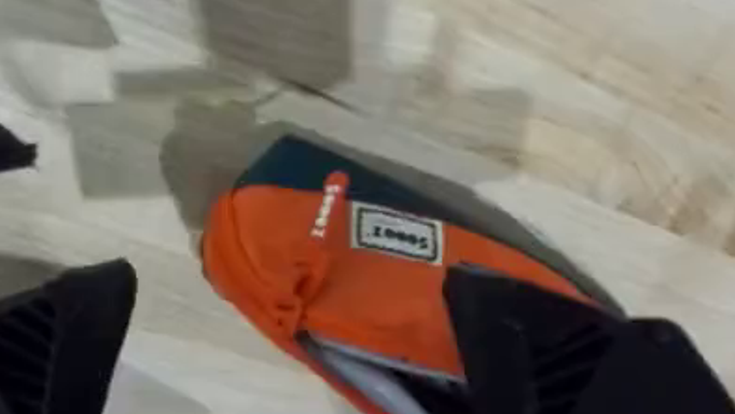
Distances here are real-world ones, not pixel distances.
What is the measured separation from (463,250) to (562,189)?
87mm

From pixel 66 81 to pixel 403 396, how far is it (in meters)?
0.170

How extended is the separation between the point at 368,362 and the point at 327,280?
0.030m

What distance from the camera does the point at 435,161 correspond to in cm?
29.8

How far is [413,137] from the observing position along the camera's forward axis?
291 mm

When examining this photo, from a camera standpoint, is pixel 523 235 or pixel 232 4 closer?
pixel 232 4

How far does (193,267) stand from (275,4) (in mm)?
120

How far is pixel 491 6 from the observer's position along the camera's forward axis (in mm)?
272

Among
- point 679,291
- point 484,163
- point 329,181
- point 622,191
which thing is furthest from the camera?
point 679,291

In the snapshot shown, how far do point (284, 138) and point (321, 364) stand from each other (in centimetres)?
9.8

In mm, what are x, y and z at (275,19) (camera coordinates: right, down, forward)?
(-35, -71, 257)

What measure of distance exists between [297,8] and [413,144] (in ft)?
0.246

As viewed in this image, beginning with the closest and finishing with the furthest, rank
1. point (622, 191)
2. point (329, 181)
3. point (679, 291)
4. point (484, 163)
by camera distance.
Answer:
1. point (329, 181)
2. point (484, 163)
3. point (622, 191)
4. point (679, 291)

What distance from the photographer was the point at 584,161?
0.314 m

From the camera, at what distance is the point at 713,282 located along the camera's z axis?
0.362m

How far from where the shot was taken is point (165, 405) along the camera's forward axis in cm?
33.3

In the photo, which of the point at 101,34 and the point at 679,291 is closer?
the point at 101,34

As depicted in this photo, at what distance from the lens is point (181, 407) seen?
335 millimetres

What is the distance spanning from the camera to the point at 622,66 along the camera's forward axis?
0.970 ft

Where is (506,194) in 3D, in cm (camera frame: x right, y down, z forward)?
(6.1, -0.5, 31.4)

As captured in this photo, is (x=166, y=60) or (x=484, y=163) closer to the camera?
(x=166, y=60)

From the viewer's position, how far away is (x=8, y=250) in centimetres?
27.7

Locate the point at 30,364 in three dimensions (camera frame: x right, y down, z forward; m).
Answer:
(-0.082, 0.039, 0.157)
